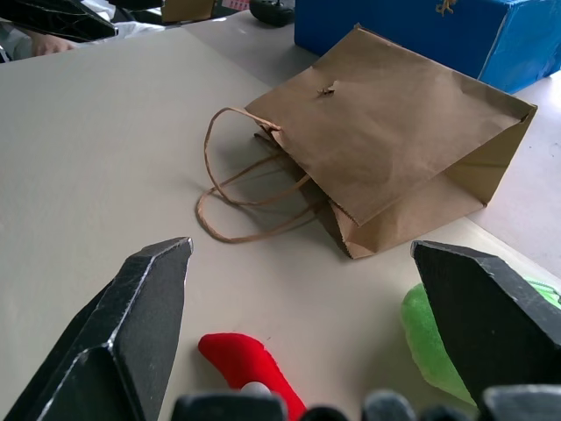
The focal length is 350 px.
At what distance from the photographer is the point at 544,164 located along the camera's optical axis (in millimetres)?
318

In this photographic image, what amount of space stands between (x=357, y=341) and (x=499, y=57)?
1.037ft

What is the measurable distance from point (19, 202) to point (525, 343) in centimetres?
33.8

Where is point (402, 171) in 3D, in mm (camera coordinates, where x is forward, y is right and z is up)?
(225, 83, 25)

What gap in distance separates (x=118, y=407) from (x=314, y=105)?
269 millimetres

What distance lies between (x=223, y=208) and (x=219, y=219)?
0.49 inches

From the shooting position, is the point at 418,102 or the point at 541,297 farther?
the point at 418,102

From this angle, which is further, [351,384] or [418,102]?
[418,102]

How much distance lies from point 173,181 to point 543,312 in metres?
0.275

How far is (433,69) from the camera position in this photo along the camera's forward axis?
264 millimetres

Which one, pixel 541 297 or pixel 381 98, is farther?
pixel 381 98

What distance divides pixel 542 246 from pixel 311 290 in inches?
6.94

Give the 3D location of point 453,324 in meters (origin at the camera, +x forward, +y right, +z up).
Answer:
(0.082, 0.043, -0.028)

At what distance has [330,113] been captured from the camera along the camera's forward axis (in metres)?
0.278

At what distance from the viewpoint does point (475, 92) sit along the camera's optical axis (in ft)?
0.796

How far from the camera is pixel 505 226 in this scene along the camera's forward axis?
0.263 metres

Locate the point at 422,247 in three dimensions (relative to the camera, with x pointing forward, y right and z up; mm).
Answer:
(98, 42, -11)

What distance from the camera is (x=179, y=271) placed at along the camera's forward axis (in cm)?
9.1

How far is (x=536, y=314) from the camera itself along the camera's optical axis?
0.200 feet

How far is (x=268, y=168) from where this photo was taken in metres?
0.312

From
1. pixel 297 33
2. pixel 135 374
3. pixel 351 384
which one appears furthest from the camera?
pixel 297 33

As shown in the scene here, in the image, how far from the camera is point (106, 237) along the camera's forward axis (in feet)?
0.836

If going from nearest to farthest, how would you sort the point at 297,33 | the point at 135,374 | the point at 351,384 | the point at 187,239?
the point at 135,374, the point at 187,239, the point at 351,384, the point at 297,33
